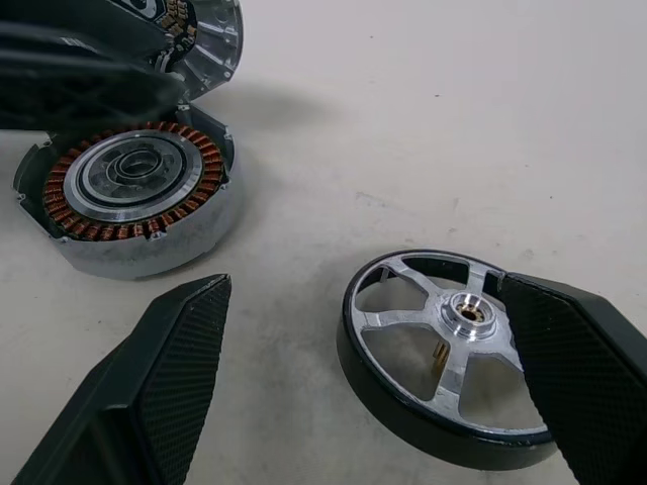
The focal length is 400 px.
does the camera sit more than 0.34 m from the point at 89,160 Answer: nope
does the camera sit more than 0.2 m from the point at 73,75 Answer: nope
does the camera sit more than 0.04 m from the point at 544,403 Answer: yep
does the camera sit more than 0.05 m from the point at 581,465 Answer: yep
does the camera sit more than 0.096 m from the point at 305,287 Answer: yep
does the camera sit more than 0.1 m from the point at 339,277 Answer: yep
